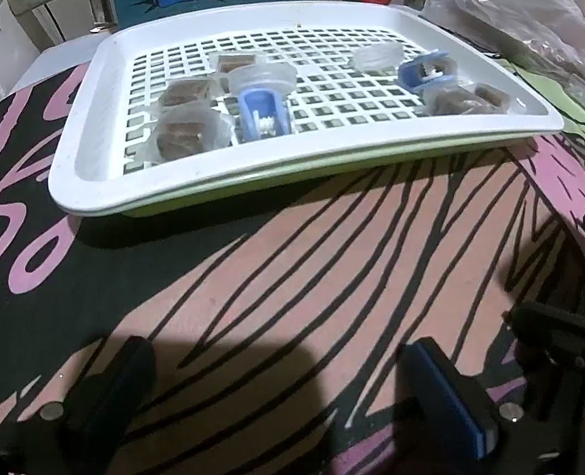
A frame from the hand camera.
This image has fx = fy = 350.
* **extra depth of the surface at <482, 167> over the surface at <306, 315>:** 6.2 centimeters.
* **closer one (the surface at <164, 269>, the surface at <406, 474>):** The surface at <406, 474>.
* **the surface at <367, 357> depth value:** 11.8 centimeters.
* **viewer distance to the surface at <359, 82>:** 22.6 centimeters.
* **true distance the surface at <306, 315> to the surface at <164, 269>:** 6.3 centimeters.
